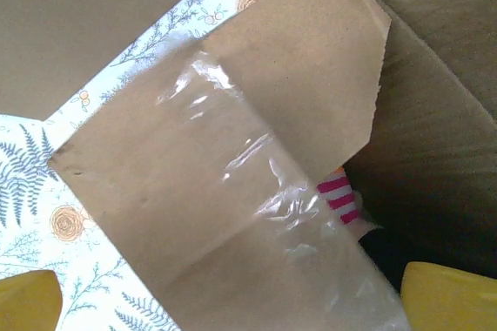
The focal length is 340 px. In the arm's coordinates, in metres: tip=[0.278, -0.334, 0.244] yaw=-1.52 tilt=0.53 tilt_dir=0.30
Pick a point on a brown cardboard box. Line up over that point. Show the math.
Brown cardboard box: at (33, 21)
Going straight down, the gripper lands at: (261, 209)
Error right in the picture: about -0.144 m
Error up in the picture: about 0.137 m
Picture right, in the arm's axes = (cos(yaw), sin(yaw)) = (cos(-1.52), sin(-1.52)) = (0.051, -0.999)
Picture up, in the arm's axes = (-sin(yaw), cos(yaw)) = (0.999, 0.051)
Move = error right * picture right + error up * picture up = -0.144 * (0.051, -0.999) + 0.137 * (0.999, 0.051) = (0.130, 0.151) m
Goal = tip + move = (0.278, -0.334) + (0.130, 0.151) = (0.408, -0.183) m
Distance to move = sqrt(0.130^2 + 0.151^2) = 0.199 m
Already lined up (within 0.02 m)? 0.199 >= 0.02, so no
